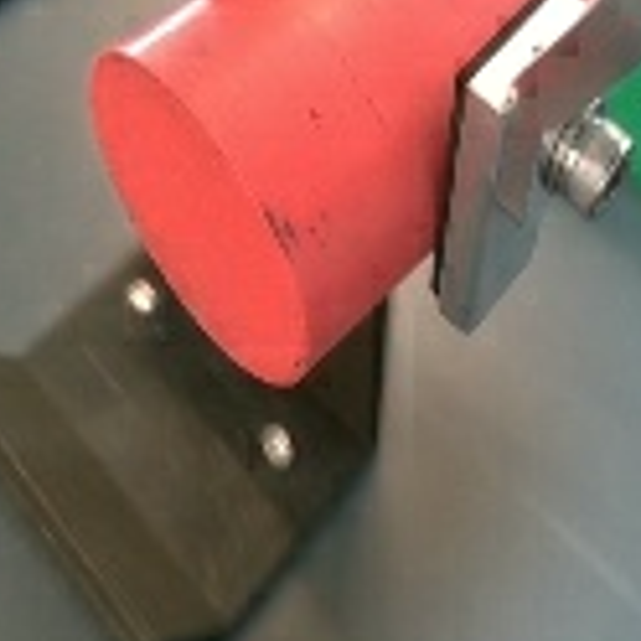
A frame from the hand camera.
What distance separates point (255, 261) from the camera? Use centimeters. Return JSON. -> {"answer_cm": 12.3}
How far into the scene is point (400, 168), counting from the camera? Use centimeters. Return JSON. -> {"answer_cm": 12.7}
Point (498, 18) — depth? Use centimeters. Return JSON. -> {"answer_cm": 13.7}
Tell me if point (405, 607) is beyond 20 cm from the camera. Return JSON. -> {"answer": true}
